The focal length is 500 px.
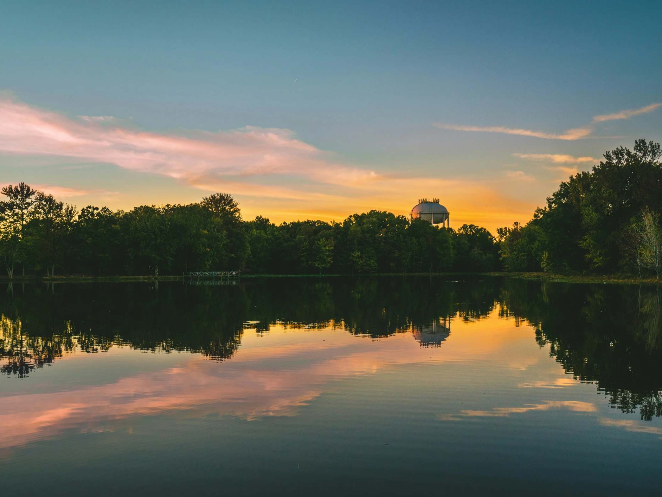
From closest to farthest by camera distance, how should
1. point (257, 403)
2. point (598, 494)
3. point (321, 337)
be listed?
1. point (598, 494)
2. point (257, 403)
3. point (321, 337)

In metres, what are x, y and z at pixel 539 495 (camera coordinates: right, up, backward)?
(2.60, -3.09, -6.27)

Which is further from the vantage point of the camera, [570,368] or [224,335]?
[224,335]

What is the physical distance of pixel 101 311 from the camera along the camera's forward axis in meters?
28.6

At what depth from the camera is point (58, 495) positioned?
6.31 meters

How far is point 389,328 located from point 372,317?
445 cm

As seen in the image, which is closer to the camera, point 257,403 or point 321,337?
point 257,403

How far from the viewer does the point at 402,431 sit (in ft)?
27.9

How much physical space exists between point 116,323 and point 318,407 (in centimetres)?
1637

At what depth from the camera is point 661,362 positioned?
47.0 ft

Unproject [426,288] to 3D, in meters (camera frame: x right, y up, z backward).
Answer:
(10.71, -4.53, -56.19)

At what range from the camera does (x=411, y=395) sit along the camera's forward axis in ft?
35.0

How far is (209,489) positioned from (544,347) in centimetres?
1394

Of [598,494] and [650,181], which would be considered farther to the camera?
[650,181]

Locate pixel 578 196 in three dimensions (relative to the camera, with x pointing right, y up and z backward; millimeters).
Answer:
(39455, 8258, -80168)

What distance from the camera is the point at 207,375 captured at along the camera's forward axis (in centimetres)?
1265

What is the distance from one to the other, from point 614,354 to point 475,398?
7.62m

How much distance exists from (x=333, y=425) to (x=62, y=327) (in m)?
17.6

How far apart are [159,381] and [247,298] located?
1087 inches

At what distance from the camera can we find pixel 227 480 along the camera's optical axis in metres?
6.63

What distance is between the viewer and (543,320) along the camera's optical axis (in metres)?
25.2

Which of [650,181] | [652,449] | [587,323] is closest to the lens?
[652,449]

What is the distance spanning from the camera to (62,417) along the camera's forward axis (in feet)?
30.6
